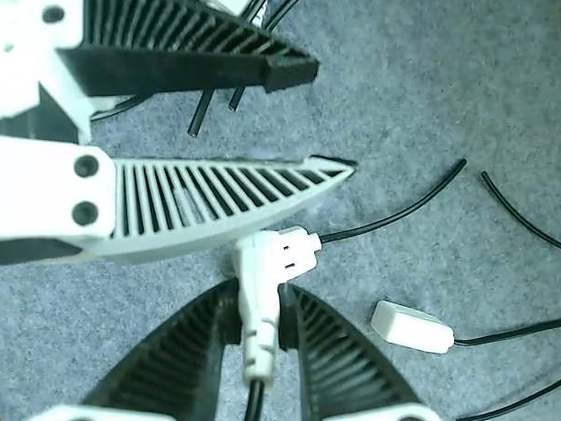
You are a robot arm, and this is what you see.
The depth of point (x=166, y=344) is 10 centimeters.
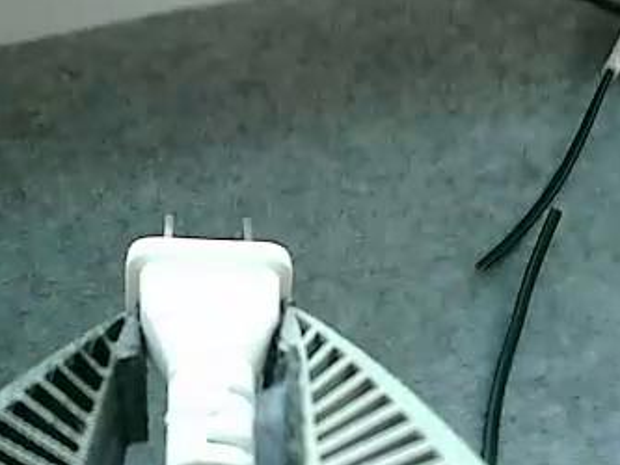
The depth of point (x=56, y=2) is 41 centimeters.
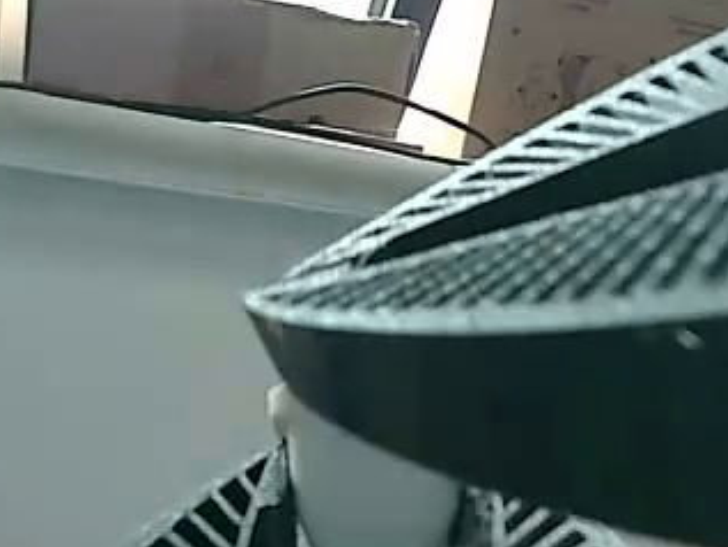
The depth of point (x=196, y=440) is 47 centimeters.
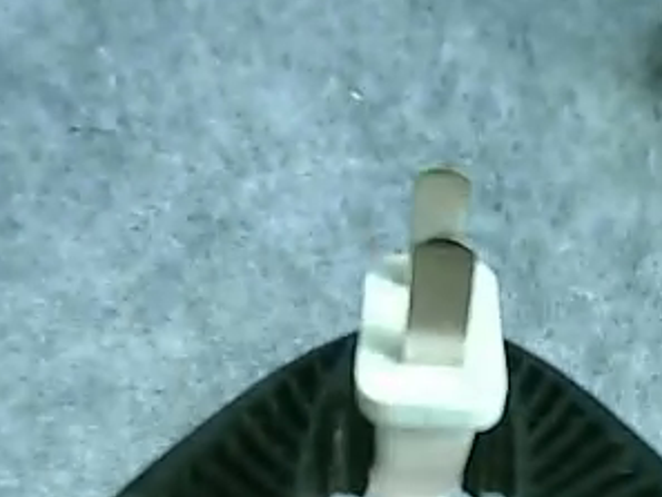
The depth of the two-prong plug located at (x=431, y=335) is 11 centimeters.
